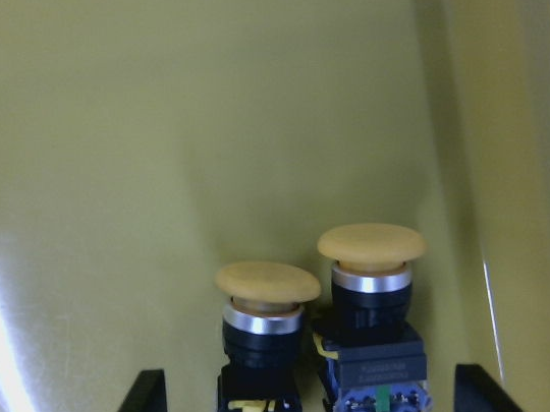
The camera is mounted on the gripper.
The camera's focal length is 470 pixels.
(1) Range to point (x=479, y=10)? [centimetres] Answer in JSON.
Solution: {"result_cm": 17.5}
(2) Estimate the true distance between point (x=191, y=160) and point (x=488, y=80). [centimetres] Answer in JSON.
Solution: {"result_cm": 11.5}
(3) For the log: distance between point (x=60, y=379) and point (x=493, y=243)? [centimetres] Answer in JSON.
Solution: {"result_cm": 18.0}
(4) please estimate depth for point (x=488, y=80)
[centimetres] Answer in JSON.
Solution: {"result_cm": 17.8}
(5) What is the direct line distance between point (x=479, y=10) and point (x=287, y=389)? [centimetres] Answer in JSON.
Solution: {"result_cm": 15.3}
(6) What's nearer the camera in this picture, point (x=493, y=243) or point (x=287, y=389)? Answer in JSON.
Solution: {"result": "point (x=287, y=389)"}
